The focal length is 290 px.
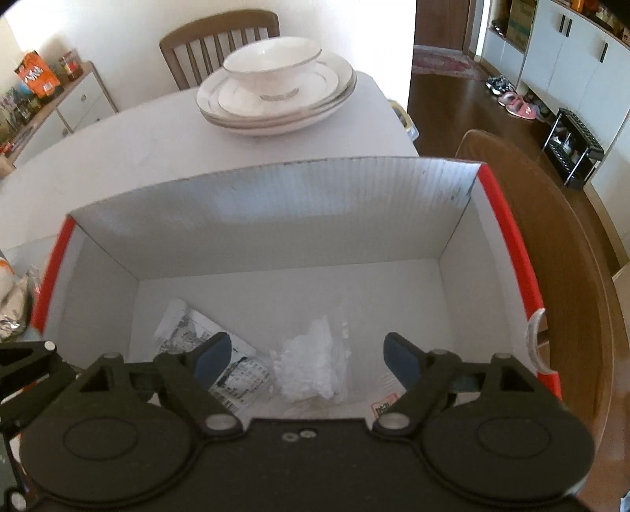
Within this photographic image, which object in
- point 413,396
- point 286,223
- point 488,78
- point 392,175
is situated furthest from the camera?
point 488,78

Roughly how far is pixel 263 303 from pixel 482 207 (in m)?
0.162

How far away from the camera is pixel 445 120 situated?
4.603 ft

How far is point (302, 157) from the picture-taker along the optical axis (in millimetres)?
290

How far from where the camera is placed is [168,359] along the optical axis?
8.1 centimetres

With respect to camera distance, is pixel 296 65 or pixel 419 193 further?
pixel 296 65

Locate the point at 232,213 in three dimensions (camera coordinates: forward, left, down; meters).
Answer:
(0.169, 0.048, -0.033)

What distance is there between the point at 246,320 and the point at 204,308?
0.037 meters

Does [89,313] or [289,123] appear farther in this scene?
[289,123]

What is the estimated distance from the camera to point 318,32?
0.773 m

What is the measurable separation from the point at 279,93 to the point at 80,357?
318mm

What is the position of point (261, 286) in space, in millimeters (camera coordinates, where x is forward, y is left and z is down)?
(222, 38, 14)

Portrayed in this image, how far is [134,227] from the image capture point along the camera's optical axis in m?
0.172

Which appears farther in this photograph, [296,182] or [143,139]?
[143,139]

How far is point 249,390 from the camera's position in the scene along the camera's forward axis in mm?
180

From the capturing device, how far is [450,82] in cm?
160.9

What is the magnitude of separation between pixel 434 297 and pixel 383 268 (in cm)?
4.6

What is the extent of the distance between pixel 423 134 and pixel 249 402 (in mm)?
1555

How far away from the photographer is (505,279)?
118 millimetres

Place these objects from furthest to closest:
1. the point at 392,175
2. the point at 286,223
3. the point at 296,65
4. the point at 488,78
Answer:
the point at 488,78, the point at 296,65, the point at 286,223, the point at 392,175

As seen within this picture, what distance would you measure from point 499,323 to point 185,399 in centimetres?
14.1

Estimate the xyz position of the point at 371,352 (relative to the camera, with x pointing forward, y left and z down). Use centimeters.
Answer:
(19.2, -4.1, 5.7)

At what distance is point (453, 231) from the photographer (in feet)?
0.606
